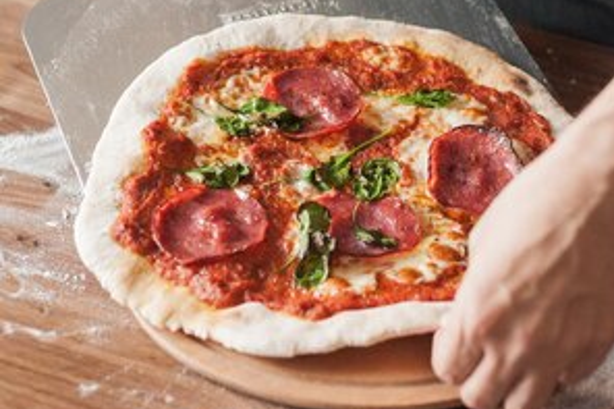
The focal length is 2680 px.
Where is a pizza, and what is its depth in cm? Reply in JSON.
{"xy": [303, 179], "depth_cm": 159.5}
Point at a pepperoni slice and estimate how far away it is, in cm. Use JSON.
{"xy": [208, 225], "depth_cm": 154.9}
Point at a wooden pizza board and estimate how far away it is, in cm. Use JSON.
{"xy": [322, 376], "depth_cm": 146.8}
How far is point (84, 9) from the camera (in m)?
1.732
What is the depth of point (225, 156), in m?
1.616
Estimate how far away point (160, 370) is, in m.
1.478
